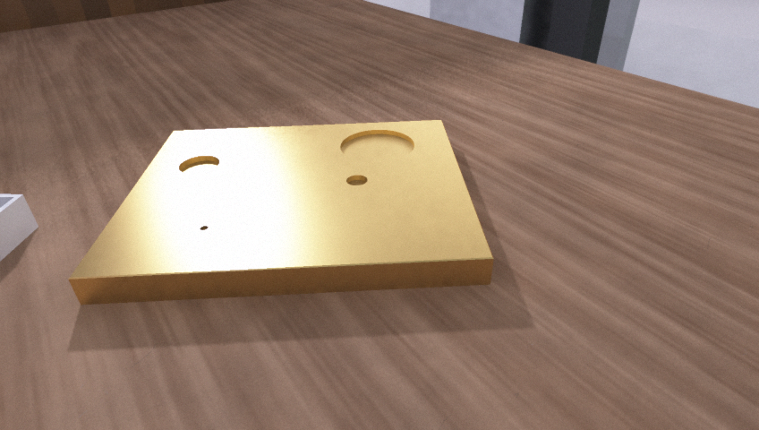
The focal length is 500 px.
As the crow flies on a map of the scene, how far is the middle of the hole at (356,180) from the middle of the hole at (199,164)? 9.9 centimeters
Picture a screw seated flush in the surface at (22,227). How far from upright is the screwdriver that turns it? 90 degrees
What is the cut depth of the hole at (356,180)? 0.3 centimeters
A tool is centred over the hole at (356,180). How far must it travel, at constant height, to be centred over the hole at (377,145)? 4.6 centimeters
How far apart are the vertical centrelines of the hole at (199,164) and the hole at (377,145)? 11.0 centimeters
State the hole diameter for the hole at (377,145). 4.7 centimeters
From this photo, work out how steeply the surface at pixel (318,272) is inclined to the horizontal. 90 degrees
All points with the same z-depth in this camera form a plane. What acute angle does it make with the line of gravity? 34 degrees
